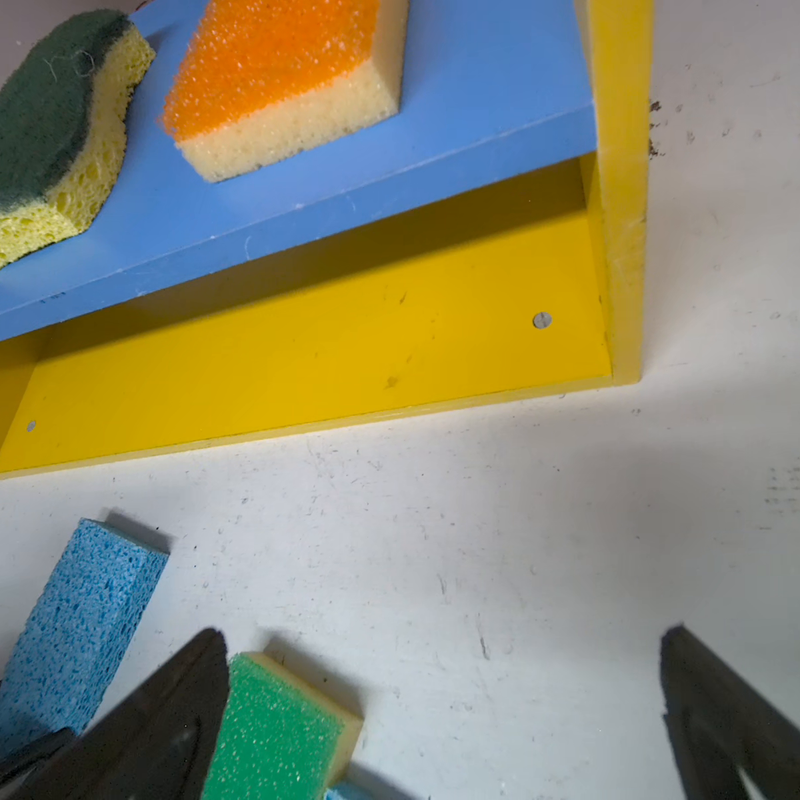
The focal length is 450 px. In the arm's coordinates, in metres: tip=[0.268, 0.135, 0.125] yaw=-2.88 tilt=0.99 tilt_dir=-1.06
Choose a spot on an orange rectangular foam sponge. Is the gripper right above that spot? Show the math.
Orange rectangular foam sponge: at (288, 76)
Where the gripper would land: (537, 641)
Offset right in the picture: about -0.022 m
Offset up in the picture: about 0.122 m
Picture right, in the arm's axes = (cos(yaw), sin(yaw)) = (cos(-2.88), sin(-2.88)) = (-0.966, -0.259)
Picture up, in the arm's axes = (-sin(yaw), cos(yaw)) = (0.259, -0.966)
Move = offset right * picture right + offset up * picture up = -0.022 * (-0.966, -0.259) + 0.122 * (0.259, -0.966) = (0.053, -0.112) m
Target = tip + move = (0.268, 0.135) + (0.053, -0.112) = (0.321, 0.023) m
Length of the move = sqrt(0.053^2 + (-0.112)^2) = 0.124 m
Lined up (within 0.02 m)? 0.124 >= 0.02, so no
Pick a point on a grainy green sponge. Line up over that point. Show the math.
Grainy green sponge: at (43, 151)
Where the gripper would land: (537, 641)
Offset right in the picture: about -0.130 m
Offset up in the picture: about 0.146 m
Picture right, in the arm's axes = (cos(yaw), sin(yaw)) = (cos(-2.88), sin(-2.88)) = (-0.966, -0.259)
Picture up, in the arm's axes = (-sin(yaw), cos(yaw)) = (0.259, -0.966)
Move = offset right * picture right + offset up * picture up = -0.130 * (-0.966, -0.259) + 0.146 * (0.259, -0.966) = (0.163, -0.107) m
Target = tip + move = (0.268, 0.135) + (0.163, -0.107) = (0.431, 0.028) m
Length of the move = sqrt(0.163^2 + (-0.107)^2) = 0.195 m
Lined up already (within 0.02 m)? 0.195 >= 0.02, so no
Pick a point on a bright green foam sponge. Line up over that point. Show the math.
Bright green foam sponge: at (288, 737)
Where the gripper would land: (537, 641)
Offset right in the picture: about -0.109 m
Offset up in the picture: about -0.035 m
Picture right, in the arm's axes = (cos(yaw), sin(yaw)) = (cos(-2.88), sin(-2.88)) = (-0.966, -0.259)
Picture up, in the arm's axes = (-sin(yaw), cos(yaw)) = (0.259, -0.966)
Move = offset right * picture right + offset up * picture up = -0.109 * (-0.966, -0.259) + (-0.035) * (0.259, -0.966) = (0.096, 0.062) m
Target = tip + move = (0.268, 0.135) + (0.096, 0.062) = (0.364, 0.197) m
Length of the move = sqrt(0.096^2 + 0.062^2) = 0.114 m
Lined up already (within 0.02 m)? 0.114 >= 0.02, so no
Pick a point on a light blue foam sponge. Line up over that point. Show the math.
Light blue foam sponge: at (83, 621)
Where the gripper would land: (537, 641)
Offset right in the picture: about -0.266 m
Offset up in the picture: about 0.011 m
Picture right, in the arm's axes = (cos(yaw), sin(yaw)) = (cos(-2.88), sin(-2.88)) = (-0.966, -0.259)
Picture up, in the arm's axes = (-sin(yaw), cos(yaw)) = (0.259, -0.966)
Move = offset right * picture right + offset up * picture up = -0.266 * (-0.966, -0.259) + 0.011 * (0.259, -0.966) = (0.260, 0.058) m
Target = tip + move = (0.268, 0.135) + (0.260, 0.058) = (0.528, 0.193) m
Length of the move = sqrt(0.260^2 + 0.058^2) = 0.266 m
Lined up already (within 0.02 m)? 0.266 >= 0.02, so no
